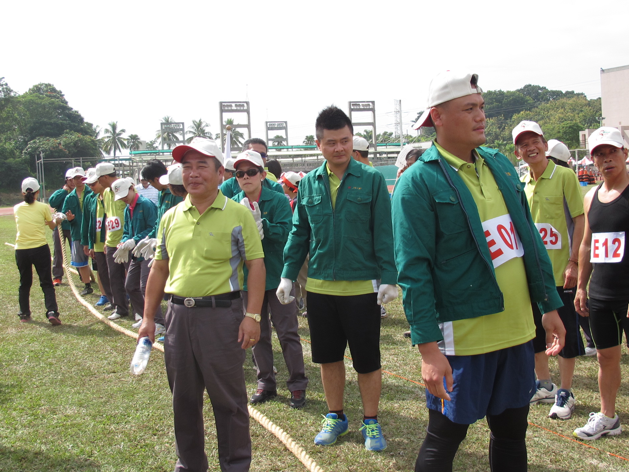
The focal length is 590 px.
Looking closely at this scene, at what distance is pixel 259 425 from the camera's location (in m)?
4.81

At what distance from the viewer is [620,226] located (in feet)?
13.3

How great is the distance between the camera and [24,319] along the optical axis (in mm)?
9094

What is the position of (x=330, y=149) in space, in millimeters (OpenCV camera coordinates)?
(111, -617, 4200)

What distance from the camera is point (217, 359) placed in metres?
3.54

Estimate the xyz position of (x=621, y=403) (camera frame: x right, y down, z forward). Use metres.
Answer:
(2.58, 1.41, 5.01)

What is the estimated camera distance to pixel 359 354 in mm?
4219

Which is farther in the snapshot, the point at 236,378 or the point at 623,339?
the point at 623,339

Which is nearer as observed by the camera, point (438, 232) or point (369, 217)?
point (438, 232)

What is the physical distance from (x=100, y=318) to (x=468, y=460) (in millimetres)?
6573

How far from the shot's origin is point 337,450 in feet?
14.0

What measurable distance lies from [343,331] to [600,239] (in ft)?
6.29

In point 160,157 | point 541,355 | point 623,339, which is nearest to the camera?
point 541,355

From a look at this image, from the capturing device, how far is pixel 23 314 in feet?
29.8

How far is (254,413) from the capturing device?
4.84 meters

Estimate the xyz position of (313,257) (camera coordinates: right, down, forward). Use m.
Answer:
(-0.01, 0.16, 4.32)

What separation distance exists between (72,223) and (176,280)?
8.09 meters

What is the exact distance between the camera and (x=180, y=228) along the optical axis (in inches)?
143

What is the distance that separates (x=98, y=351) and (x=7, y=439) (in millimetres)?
2643

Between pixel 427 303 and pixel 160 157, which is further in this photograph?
pixel 160 157

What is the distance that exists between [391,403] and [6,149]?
65794 millimetres

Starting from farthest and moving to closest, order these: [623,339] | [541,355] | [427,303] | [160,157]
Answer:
[160,157] > [623,339] > [541,355] > [427,303]

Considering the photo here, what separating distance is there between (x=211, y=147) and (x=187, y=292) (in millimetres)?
904
